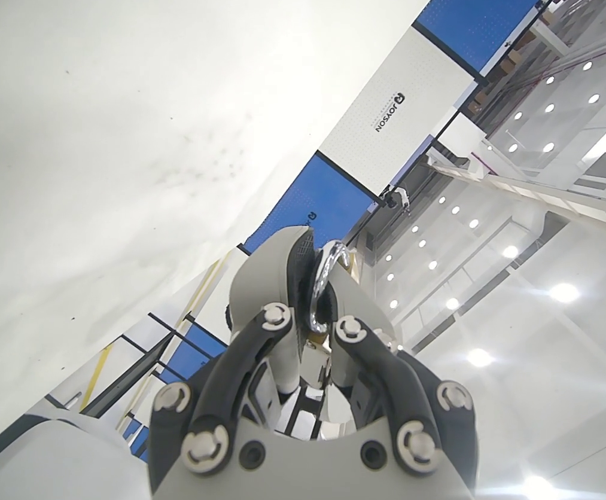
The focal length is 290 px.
Say the depth of the spot at pixel 467,228.

roughly 1068 cm

Nearer to camera: the spot at pixel 262,40, or the spot at pixel 456,231?

the spot at pixel 262,40

Tell me by how much the spot at pixel 78,241 is farther from the camera than the spot at pixel 174,59.

roughly 3 cm

distance the spot at pixel 597,132 and the spot at pixel 262,40

roughly 1150 cm

Based on this photo, what's the distance between the spot at pixel 456,231 and the spot at pixel 78,241?

roughly 1258 cm

camera to the spot at pixel 407,156 distance pls

roughly 282 cm

Say the depth of the spot at pixel 597,132.

roughly 725 cm

